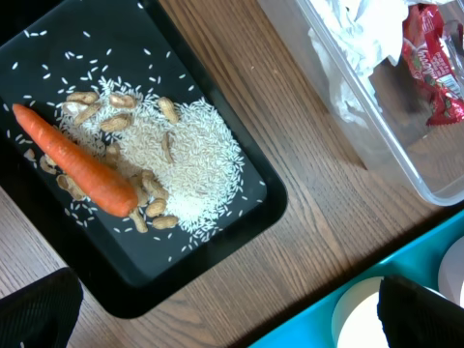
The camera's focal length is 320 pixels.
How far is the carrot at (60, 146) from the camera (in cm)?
27.3
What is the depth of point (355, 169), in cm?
30.9
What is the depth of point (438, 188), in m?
0.226
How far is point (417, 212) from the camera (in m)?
0.319
